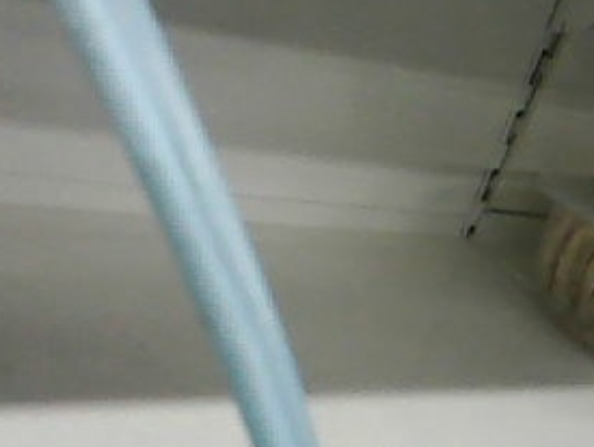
Estimate the distance between the camera and the point at column 394, row 24. ~70.7 cm
What's the camera's distance to the point at column 85, row 219? ~60.9 cm
How far do you reckon the point at column 327, row 65 is from the point at column 240, row 381? ~62.4 cm
The point at column 327, row 65 is it farther from camera than the point at column 223, row 288? yes
Of the two, the point at column 240, row 381 and the point at column 379, row 283, which is closest to the camera? the point at column 240, row 381
I'm wondering how far the point at column 223, row 288 is from the point at column 85, row 219. ~53.4 cm
